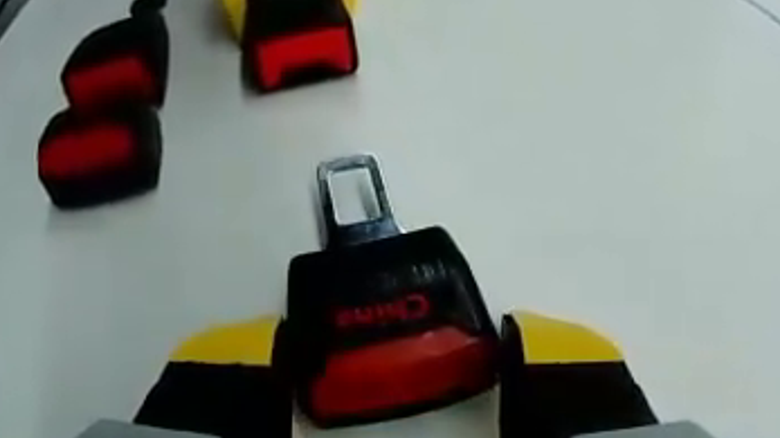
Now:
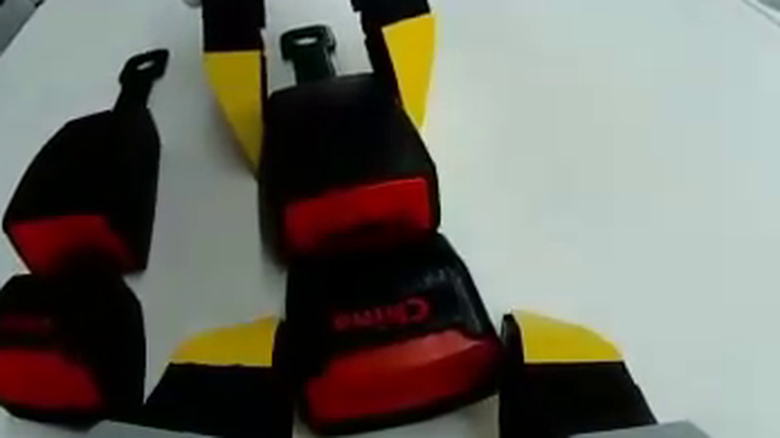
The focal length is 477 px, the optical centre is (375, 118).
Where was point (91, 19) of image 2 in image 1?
out of view
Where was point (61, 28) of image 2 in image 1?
out of view
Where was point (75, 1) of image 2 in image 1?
out of view
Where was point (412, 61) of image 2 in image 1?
out of view
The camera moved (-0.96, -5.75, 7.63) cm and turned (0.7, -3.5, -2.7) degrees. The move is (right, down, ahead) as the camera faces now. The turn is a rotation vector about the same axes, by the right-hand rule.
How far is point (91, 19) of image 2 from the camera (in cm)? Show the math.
Match in image 1: out of view, so can't triangulate
Depth by eye ≈ 33.4 cm
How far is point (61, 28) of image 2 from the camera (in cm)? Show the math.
Match in image 1: out of view, so can't triangulate
Depth by eye ≈ 32.7 cm
